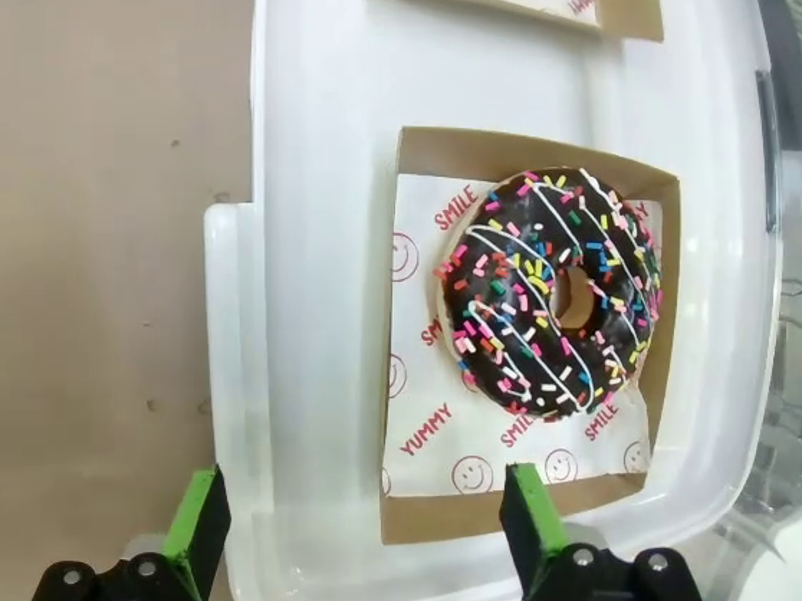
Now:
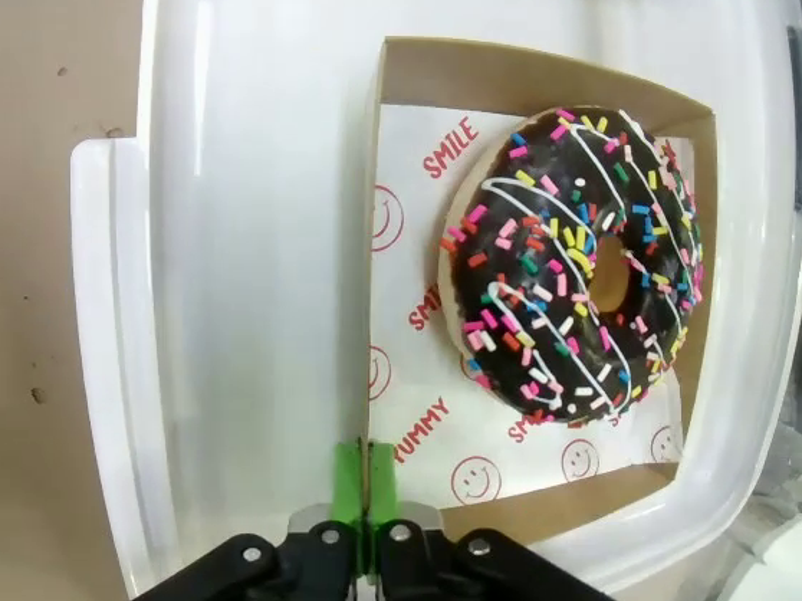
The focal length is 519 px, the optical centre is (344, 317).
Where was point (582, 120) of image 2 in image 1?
[544, 179]
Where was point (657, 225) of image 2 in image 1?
[610, 257]
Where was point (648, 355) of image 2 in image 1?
[607, 362]
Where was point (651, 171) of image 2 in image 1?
[603, 215]
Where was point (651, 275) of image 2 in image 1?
[609, 298]
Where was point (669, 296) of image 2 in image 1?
[624, 315]
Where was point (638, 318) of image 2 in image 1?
[598, 332]
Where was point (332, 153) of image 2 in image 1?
[362, 213]
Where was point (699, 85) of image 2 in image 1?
[660, 134]
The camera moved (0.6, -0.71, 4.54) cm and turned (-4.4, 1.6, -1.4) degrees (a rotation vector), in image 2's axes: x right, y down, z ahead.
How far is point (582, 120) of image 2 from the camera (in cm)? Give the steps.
In image 1: (544, 179)
Lens distortion: too large to triangulate
Depth: about 11.6 cm
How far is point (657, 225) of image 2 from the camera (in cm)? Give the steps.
In image 1: (610, 257)
Lens distortion: too large to triangulate
Depth: about 12.2 cm
